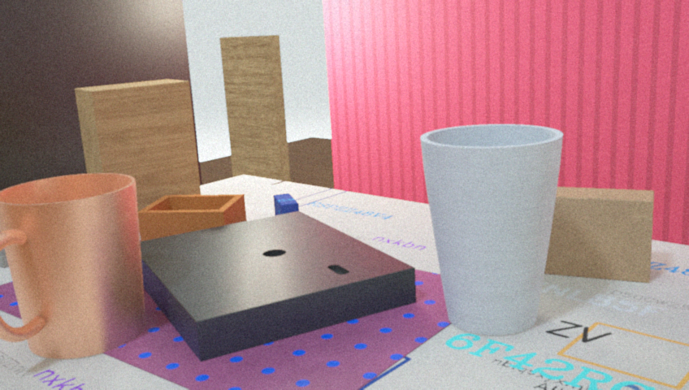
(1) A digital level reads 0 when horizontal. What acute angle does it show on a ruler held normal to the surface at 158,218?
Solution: 0°.
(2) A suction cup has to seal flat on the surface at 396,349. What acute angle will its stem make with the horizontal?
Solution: 90°.
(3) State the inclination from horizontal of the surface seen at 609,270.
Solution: 90°.
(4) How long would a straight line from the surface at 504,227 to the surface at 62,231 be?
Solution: 29cm.
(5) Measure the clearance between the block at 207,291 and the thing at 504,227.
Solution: 3cm.
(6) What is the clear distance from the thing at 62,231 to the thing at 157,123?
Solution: 21cm.
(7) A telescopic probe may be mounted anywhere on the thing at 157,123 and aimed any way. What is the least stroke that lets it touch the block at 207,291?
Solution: 14cm.
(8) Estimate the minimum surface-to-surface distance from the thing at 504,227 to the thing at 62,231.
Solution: 21cm.
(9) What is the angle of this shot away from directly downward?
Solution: 76°.
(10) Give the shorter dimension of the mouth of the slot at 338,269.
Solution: 1cm.
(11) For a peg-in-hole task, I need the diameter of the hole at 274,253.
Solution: 2cm.
